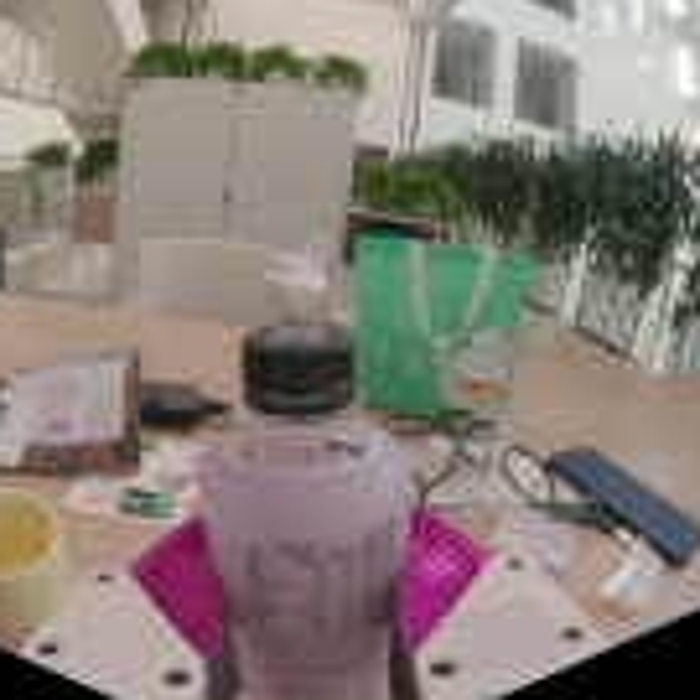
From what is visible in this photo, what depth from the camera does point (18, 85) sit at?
377.0 centimetres

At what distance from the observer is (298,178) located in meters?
2.98

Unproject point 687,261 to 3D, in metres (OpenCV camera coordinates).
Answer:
(2.153, -0.505, 2.207)

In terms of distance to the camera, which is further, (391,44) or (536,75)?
(391,44)

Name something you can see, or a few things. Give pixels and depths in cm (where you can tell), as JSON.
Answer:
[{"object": "clear plastic water bottle", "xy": [303, 536]}, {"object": "dark flat case", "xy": [619, 500], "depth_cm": 49.2}, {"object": "green bag", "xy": [443, 298], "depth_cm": 63.4}, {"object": "wooden table", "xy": [598, 401], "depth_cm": 85.8}]

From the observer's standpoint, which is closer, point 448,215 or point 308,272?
point 308,272

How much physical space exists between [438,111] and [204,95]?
5.00 metres

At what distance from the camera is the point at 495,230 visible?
4.63 metres

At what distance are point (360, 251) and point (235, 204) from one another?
2.63 metres

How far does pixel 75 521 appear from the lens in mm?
351

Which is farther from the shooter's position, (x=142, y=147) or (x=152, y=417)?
(x=142, y=147)

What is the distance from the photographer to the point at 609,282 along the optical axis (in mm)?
2969

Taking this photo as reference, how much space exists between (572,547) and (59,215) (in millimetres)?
4132

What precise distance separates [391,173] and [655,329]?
2234mm

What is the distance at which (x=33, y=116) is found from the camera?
14.013 ft

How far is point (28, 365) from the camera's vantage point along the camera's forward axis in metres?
0.60

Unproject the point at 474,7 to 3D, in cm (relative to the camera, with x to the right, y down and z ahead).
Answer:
(213.2, -531.7, 541.2)

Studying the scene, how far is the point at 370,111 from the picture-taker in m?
6.88
